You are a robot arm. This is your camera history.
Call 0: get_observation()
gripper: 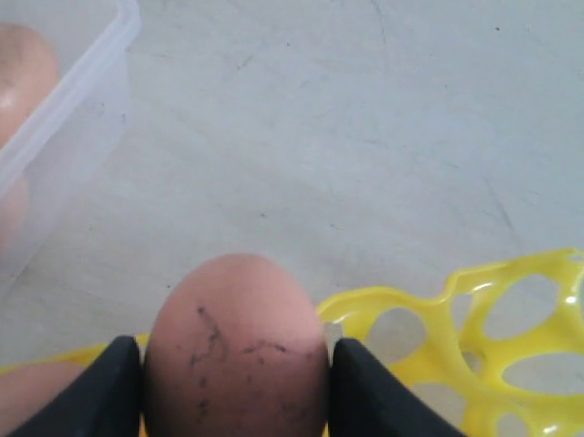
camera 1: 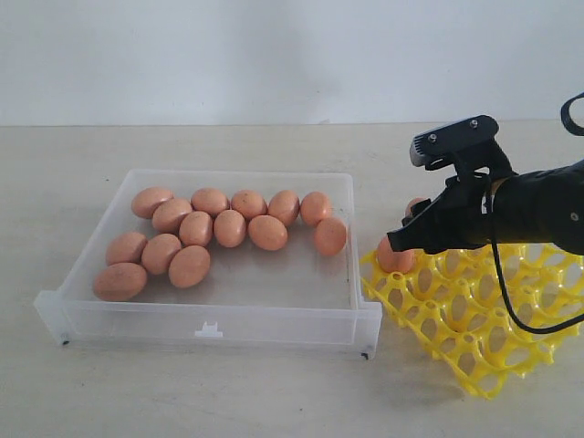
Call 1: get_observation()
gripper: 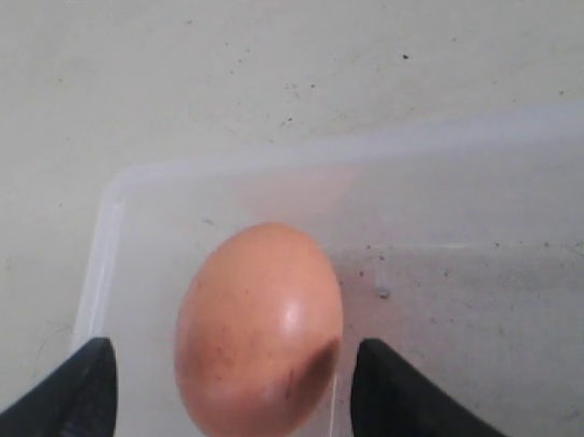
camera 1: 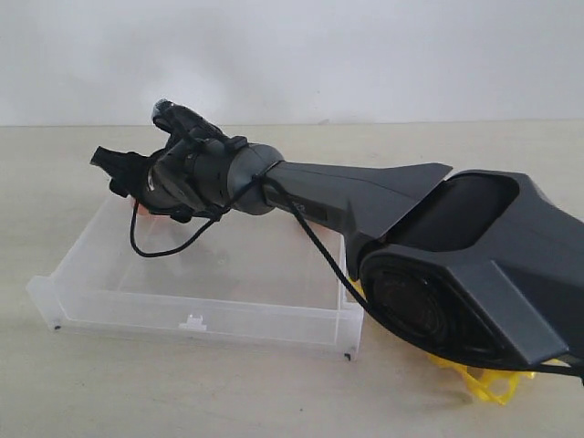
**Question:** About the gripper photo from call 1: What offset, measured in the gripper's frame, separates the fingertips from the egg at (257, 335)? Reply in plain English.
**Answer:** Move the gripper 5 mm right, 9 mm up and 3 mm forward.

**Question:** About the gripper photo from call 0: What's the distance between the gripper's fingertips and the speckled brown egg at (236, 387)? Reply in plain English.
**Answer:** Around 22 mm to the speckled brown egg at (236, 387).

